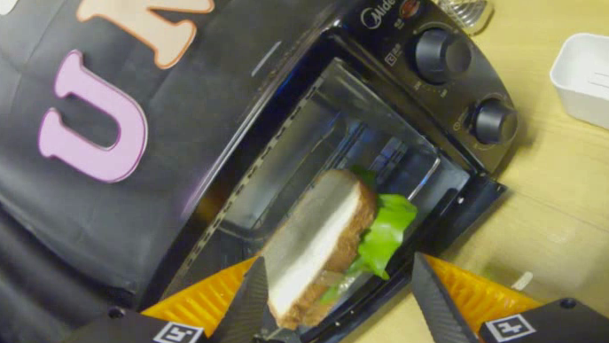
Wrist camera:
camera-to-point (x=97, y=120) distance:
20.8 inches.
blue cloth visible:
No.
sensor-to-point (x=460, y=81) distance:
5.9 inches.
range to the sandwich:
6.5 inches.
